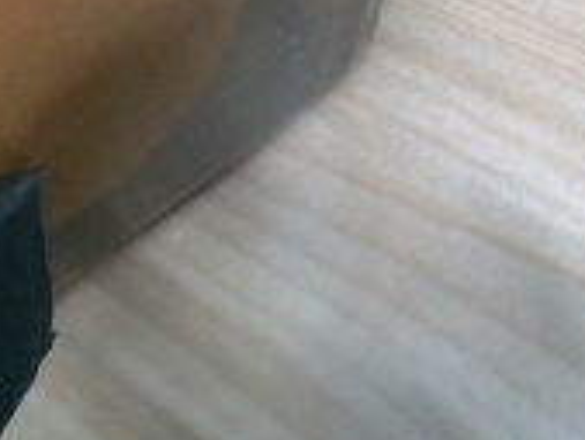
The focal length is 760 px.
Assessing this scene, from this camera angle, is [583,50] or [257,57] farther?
[583,50]

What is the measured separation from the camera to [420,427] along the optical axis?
12.6 cm

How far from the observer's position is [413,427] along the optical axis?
12.6 cm

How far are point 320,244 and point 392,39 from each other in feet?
0.182

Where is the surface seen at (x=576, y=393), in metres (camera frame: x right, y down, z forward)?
(0.048, 0.029, 0.130)

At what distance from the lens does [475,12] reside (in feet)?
0.574

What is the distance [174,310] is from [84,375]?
0.019 m

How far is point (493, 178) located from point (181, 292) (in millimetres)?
66

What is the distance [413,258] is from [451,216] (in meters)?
0.012

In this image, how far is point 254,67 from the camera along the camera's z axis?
0.432 feet

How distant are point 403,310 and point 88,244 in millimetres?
57

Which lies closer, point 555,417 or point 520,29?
point 555,417

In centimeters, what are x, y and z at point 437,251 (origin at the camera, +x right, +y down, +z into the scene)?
(2.7, 0.6, 14.3)

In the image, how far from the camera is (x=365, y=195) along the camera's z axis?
14.9 cm

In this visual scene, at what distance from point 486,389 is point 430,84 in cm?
6.7

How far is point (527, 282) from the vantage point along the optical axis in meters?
0.140

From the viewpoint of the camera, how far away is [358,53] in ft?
0.539

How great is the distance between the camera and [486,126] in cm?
15.8

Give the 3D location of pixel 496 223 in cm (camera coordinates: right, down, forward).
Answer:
(3.9, 0.0, 14.7)

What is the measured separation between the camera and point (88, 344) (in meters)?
0.132

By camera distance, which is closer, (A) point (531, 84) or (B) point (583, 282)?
(B) point (583, 282)
